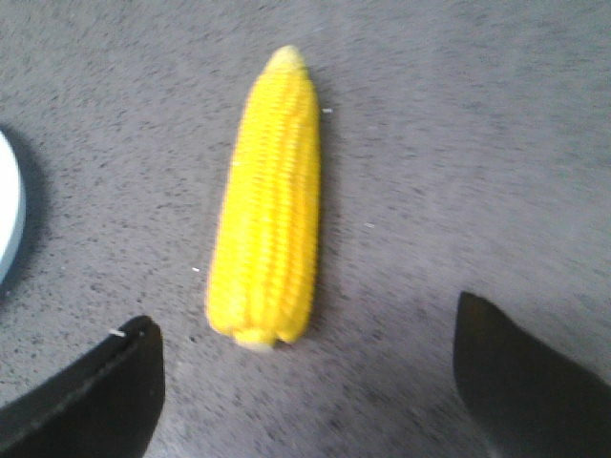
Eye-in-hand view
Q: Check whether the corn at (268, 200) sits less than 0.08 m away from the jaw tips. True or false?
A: false
